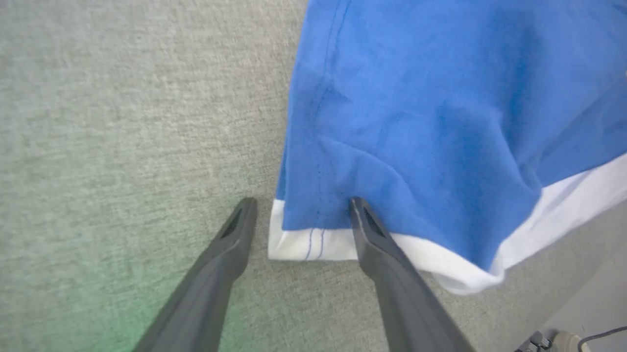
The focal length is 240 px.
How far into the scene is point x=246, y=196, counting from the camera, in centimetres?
It's 9.1cm away.

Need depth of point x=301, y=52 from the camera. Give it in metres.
0.104m or so.

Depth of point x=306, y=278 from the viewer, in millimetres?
Somewhere near 95mm.

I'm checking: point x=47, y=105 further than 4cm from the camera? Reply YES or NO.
YES

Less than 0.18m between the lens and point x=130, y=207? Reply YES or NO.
YES

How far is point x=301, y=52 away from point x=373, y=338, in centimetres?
Roughly 12.7cm.

